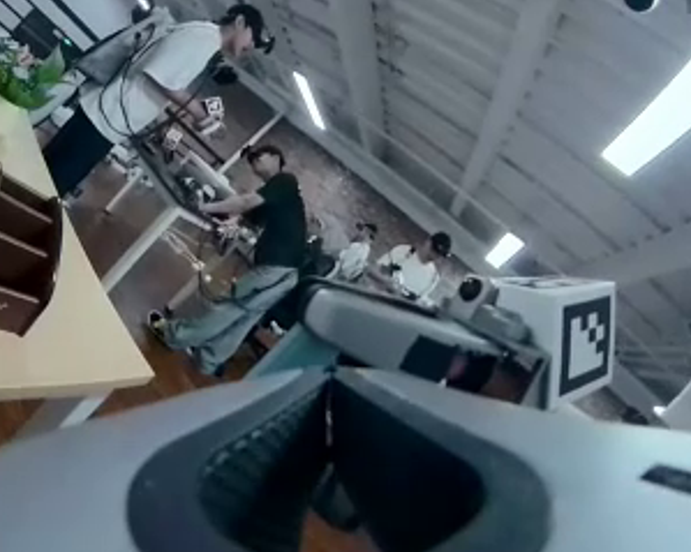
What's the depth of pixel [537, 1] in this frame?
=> 112.7 centimeters
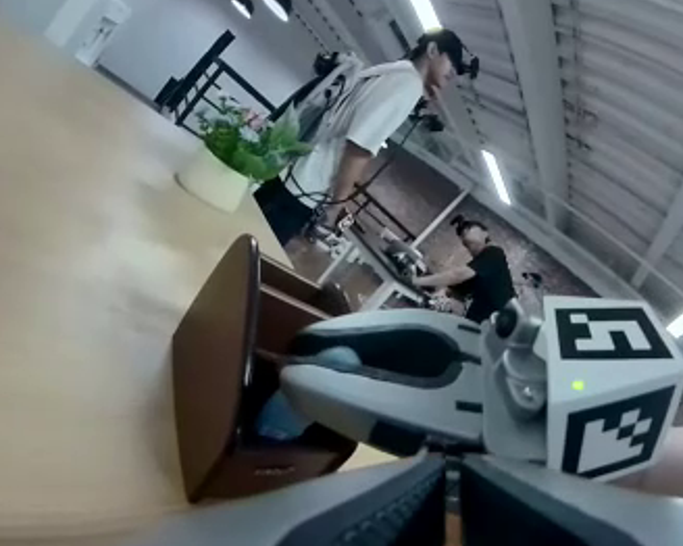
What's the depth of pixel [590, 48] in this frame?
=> 144.9 centimeters
